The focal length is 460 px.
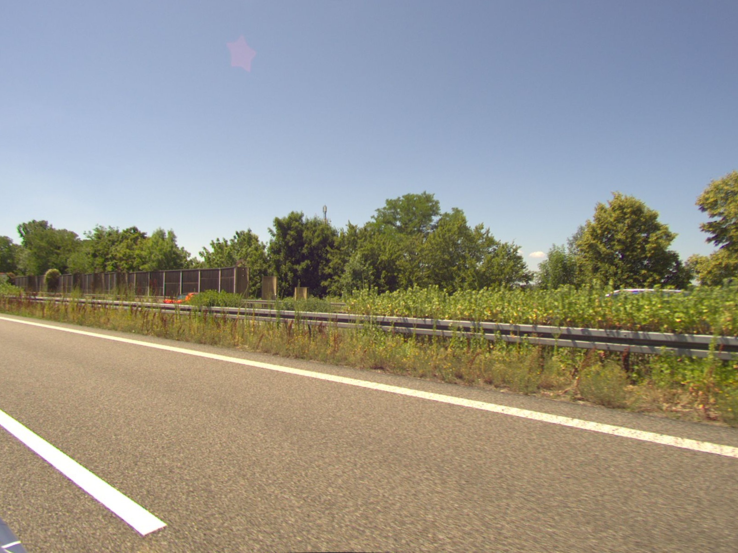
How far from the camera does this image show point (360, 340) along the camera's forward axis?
32.9 feet

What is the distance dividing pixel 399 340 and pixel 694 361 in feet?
22.6

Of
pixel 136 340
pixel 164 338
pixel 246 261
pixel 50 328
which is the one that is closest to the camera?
pixel 136 340

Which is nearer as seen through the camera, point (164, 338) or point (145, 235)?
point (164, 338)

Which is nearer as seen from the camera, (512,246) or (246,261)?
(512,246)

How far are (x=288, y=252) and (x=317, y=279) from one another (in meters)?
4.17

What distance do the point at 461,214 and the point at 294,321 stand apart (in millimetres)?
35240

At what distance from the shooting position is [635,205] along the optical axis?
28.1 meters

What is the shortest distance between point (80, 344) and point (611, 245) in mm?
29720

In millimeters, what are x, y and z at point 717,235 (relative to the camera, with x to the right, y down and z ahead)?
(19232, -2199, 26810)

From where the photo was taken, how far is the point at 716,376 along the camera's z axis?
2.12 m

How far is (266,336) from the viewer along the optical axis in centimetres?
1140

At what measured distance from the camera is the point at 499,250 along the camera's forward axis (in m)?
36.6

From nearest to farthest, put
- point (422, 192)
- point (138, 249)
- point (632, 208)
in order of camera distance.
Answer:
1. point (632, 208)
2. point (422, 192)
3. point (138, 249)

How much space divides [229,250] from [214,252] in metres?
5.33

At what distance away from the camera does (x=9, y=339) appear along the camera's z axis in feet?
38.8

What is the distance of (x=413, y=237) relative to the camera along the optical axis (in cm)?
4319

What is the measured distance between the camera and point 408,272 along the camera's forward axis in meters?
37.9

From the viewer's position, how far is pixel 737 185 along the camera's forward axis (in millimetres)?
26174

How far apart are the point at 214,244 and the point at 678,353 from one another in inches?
2252

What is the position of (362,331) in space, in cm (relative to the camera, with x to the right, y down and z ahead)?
(-16, 117, 1012)

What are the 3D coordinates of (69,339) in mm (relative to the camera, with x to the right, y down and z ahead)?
(-7931, 1625, 11691)
